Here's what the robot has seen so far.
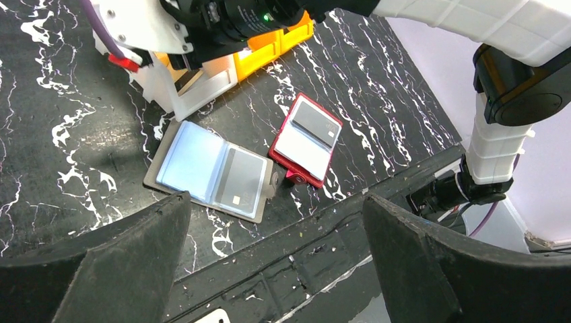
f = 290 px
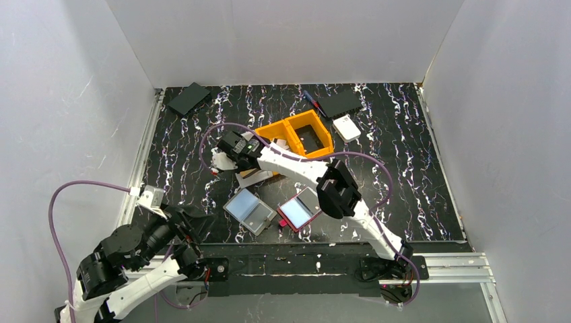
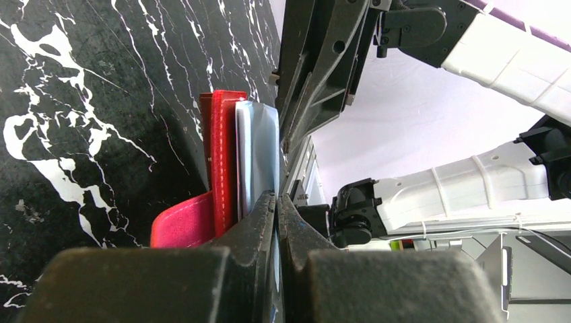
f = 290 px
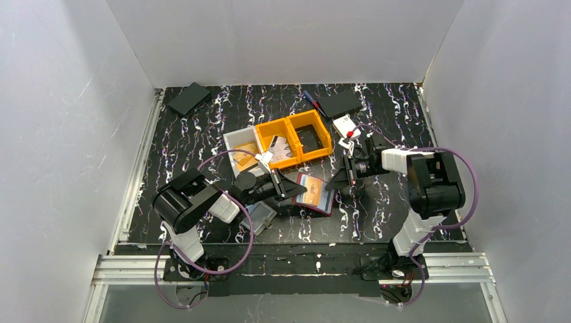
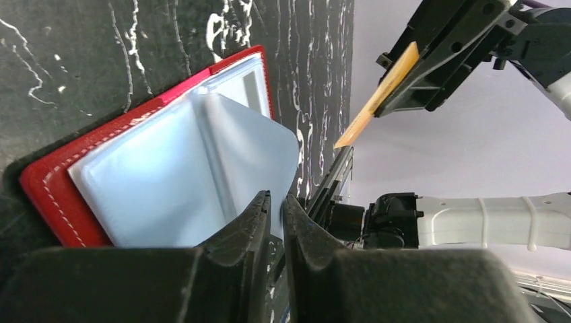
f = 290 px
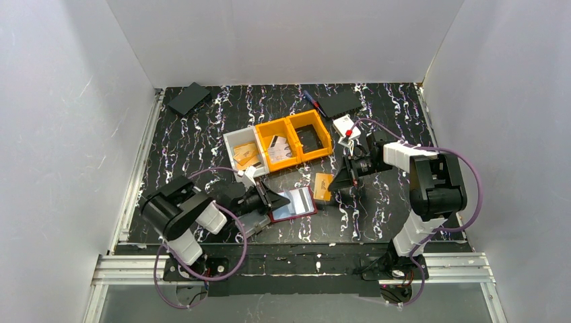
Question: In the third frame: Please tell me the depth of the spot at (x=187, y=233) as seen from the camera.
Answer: 4.7 inches.

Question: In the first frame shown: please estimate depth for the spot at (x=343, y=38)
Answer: 27.7 inches.

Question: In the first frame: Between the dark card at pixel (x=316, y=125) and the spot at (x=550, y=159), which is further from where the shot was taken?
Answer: The spot at (x=550, y=159).

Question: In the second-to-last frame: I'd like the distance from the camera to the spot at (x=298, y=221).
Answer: 4.1 inches.

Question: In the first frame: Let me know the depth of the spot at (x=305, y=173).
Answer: 18.4 inches.

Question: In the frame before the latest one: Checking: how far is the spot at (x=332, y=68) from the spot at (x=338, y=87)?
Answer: 2.4 inches.

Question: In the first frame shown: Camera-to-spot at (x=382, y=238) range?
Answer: 4.8 inches.

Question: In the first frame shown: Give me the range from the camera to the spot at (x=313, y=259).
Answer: 16.7 inches.

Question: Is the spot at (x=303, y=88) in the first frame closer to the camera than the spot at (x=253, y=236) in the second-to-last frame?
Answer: No.

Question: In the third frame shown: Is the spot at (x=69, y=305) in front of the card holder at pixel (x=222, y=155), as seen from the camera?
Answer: Yes.

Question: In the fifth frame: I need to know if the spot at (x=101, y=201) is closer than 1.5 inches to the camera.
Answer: No.

